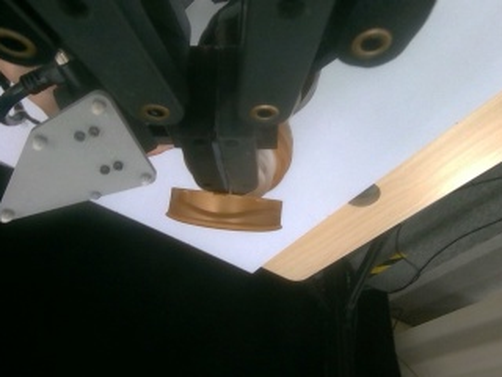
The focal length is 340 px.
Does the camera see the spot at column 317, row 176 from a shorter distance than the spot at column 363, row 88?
no
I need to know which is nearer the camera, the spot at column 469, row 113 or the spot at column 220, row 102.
the spot at column 220, row 102
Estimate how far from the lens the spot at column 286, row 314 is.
48.0 in
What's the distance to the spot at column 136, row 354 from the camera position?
32.2 in
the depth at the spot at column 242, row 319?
42.2 in
